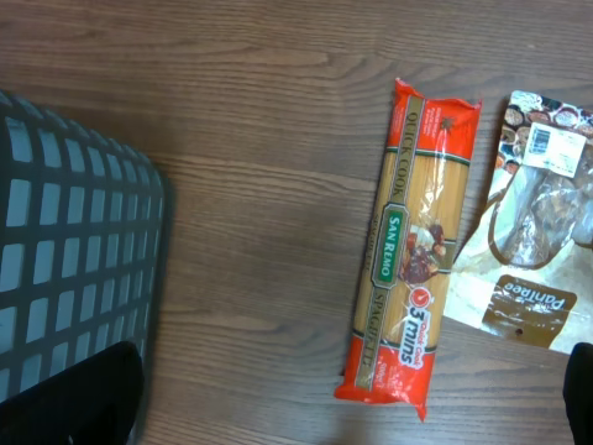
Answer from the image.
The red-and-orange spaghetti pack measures 0.08m across.
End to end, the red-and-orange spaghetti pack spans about 0.29m.
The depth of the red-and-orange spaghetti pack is 0.37m.
